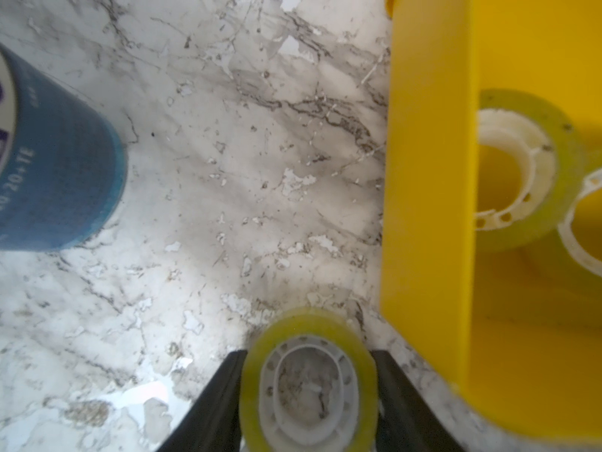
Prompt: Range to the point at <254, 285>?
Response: 10.3 cm

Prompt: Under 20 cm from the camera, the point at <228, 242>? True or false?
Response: true

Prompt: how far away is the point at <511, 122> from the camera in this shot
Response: 8.2 cm

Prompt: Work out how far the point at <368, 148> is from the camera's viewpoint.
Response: 10.8 cm

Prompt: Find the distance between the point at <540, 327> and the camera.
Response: 9.5 cm

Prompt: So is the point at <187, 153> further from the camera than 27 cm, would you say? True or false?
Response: false

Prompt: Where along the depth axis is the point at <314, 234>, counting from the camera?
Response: 10.4 cm

